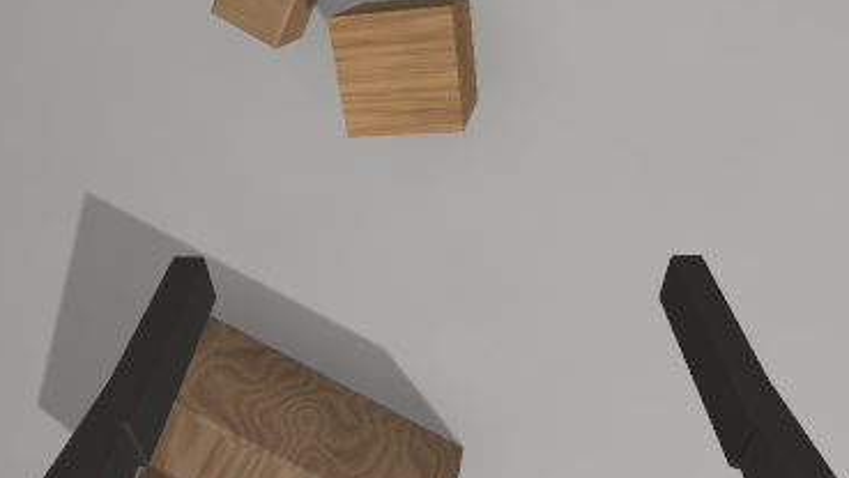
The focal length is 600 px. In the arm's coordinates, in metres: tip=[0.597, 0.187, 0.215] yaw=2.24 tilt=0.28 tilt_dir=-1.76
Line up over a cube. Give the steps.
Cube: at (406, 65)
Where the gripper would land: (495, 102)
Error right in the image ≈ -0.029 m
Error up in the image ≈ 0.026 m
Image right, in the arm's axes = (cos(yaw), sin(yaw)) = (cos(2.24), sin(2.24)) = (-0.620, 0.784)
Image up, in the arm's axes = (-sin(yaw), cos(yaw)) = (-0.784, -0.620)
Move = error right · image right + error up · image up = -0.029 · (-0.620, 0.784) + 0.026 · (-0.784, -0.620) = (-0.002, -0.039) m
Goal = tip + move = (0.597, 0.187) + (-0.002, -0.039) = (0.595, 0.148) m
Length of the move = √((-0.002)² + (-0.039)²) = 0.039 m
Already lined up (within 0.02 m)? 0.039 ≥ 0.02, so no
